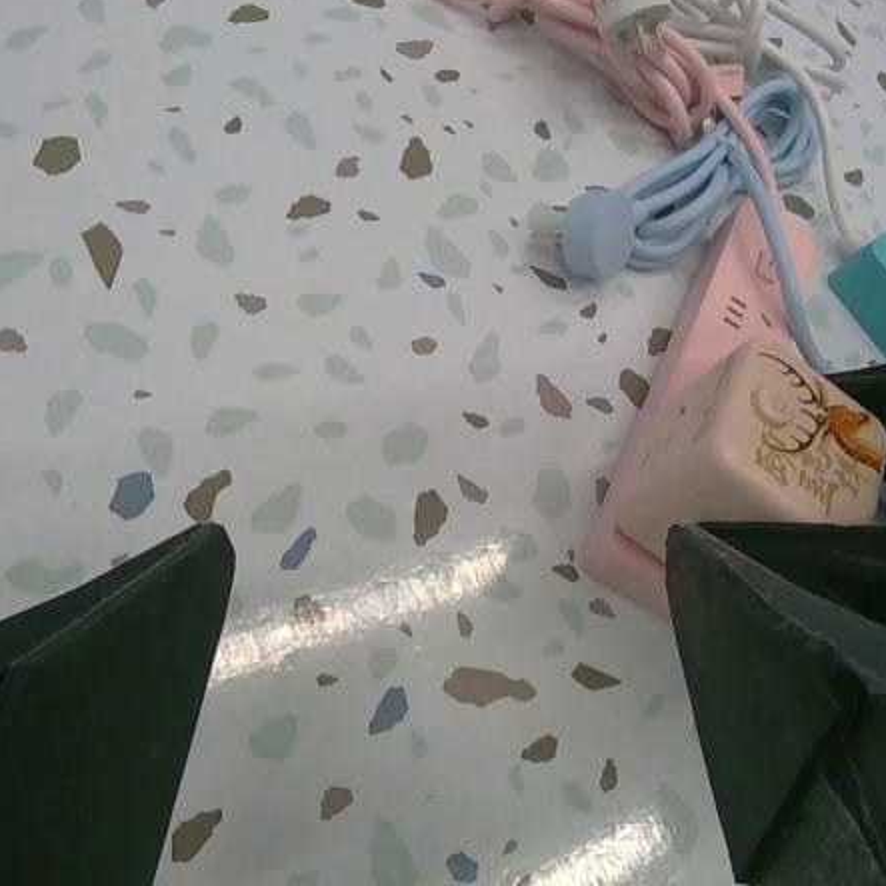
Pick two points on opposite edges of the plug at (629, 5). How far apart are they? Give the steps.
Real size ≈ 3.1 cm
Endpoints: (602, 2), (672, 10)
Size in the image = sqrt((672 - 602)^2 + (10 - 2)^2) = 70 px
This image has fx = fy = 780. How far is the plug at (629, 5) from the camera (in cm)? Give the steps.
Depth = focal length * real size / size in the image = 780 * 3.1 / 70 = 34.5 cm
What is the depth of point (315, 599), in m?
0.247
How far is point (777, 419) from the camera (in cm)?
22.9
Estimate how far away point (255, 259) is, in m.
0.292
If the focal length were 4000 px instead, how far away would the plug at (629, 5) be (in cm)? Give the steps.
Depth = focal length * real size / size in the image = 4000 * 3.1 / 70 = 177.1 cm
